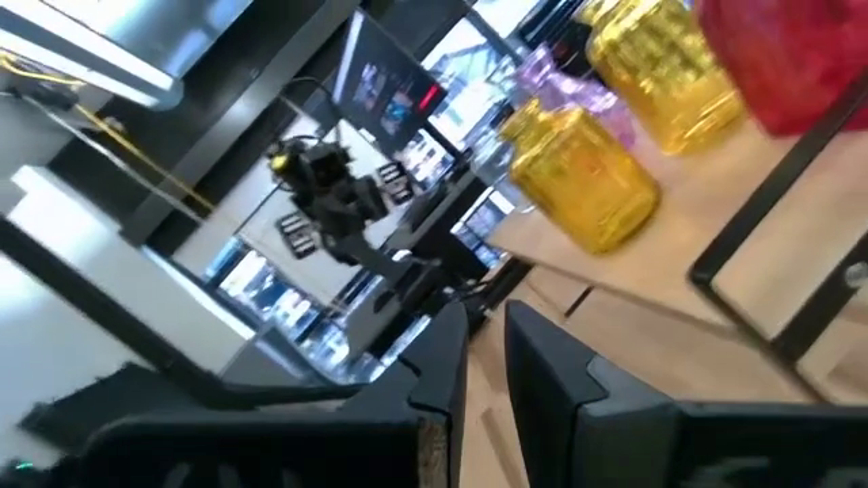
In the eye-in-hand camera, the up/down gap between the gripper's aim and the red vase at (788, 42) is 0.071m up.
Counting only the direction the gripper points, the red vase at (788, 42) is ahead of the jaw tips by 0.098m.
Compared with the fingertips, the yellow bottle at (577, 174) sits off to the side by 0.066m to the right.
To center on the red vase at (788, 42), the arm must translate right.
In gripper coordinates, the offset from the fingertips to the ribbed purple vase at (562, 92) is 0.088m to the right, 0.046m up and 0.286m forward.
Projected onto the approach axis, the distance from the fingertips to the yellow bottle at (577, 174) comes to 0.154m.
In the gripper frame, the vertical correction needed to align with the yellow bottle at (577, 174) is 0.005m up.
